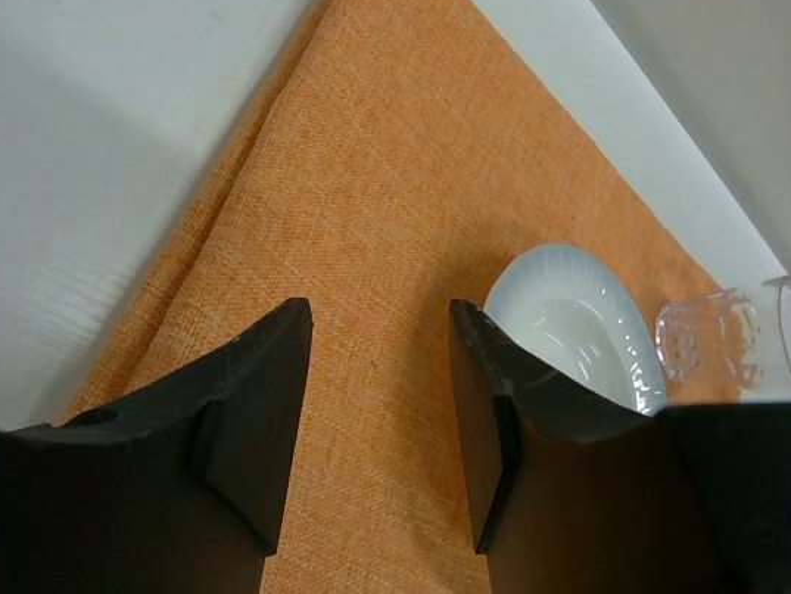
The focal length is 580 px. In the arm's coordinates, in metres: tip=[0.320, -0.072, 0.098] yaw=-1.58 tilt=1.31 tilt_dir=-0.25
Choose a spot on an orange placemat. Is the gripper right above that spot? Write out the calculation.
Orange placemat: pixel (401, 158)
Where the gripper would land: (234, 353)
Offset right in the picture ~ 0.074 m
Offset up in the picture ~ 0.102 m
Picture right, in the arm's axes = (cos(yaw), sin(yaw)) = (cos(-1.58), sin(-1.58)) = (-0.009, -1.000)
Picture up, in the arm's axes = (-sin(yaw), cos(yaw)) = (1.000, -0.009)
Move = offset right * picture right + offset up * picture up = 0.074 * (-0.009, -1.000) + 0.102 * (1.000, -0.009) = (0.101, -0.075) m
Goal = tip + move = (0.320, -0.072) + (0.101, -0.075) = (0.421, -0.147) m
Length of the move = sqrt(0.101**2 + (-0.075)**2) = 0.126 m
Lined up (within 0.02 m)? 0.126 >= 0.02, so no
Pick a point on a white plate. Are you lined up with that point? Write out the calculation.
White plate: pixel (556, 299)
Where the gripper would land: (234, 353)
Offset right in the picture ~ 0.169 m
Offset up in the picture ~ 0.042 m
Picture right, in the arm's axes = (cos(yaw), sin(yaw)) = (cos(-1.58), sin(-1.58)) = (-0.009, -1.000)
Picture up, in the arm's axes = (-sin(yaw), cos(yaw)) = (1.000, -0.009)
Move = offset right * picture right + offset up * picture up = 0.169 * (-0.009, -1.000) + 0.042 * (1.000, -0.009) = (0.040, -0.169) m
Goal = tip + move = (0.320, -0.072) + (0.040, -0.169) = (0.360, -0.241) m
Length of the move = sqrt(0.040**2 + (-0.169)**2) = 0.174 m
Lined up (within 0.02 m)? 0.174 >= 0.02, so no
